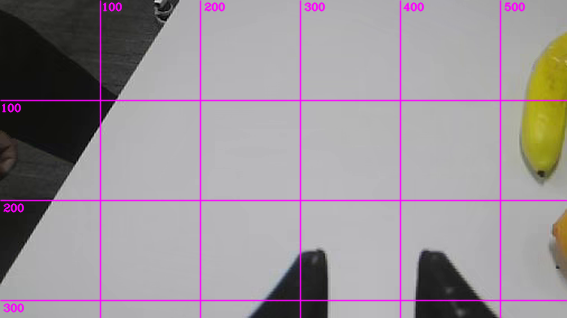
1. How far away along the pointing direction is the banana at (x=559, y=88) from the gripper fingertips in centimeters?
28.8
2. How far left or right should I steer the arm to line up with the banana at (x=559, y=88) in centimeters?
right 14.0
